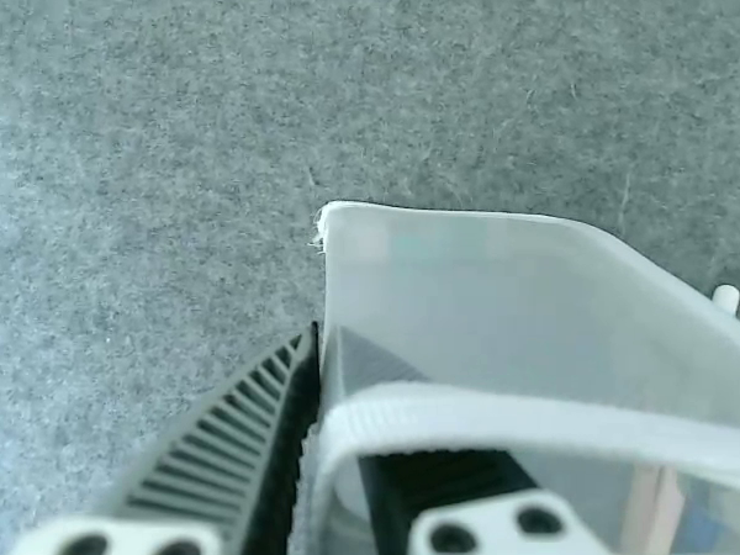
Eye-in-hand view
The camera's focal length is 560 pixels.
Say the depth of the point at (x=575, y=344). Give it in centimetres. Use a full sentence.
Seen from the camera, the point at (x=575, y=344) lies at a depth of 26.4 cm.
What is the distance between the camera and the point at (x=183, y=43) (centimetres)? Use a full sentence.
The camera is separated from the point at (x=183, y=43) by 32.9 cm.
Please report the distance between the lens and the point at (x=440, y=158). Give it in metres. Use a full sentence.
From where the picture was taken, the point at (x=440, y=158) is about 0.312 m away.
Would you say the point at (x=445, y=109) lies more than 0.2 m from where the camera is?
yes
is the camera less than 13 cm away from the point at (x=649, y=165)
no
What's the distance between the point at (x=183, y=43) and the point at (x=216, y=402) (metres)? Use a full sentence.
The segment joining the point at (x=183, y=43) and the point at (x=216, y=402) has a length of 0.288 m.
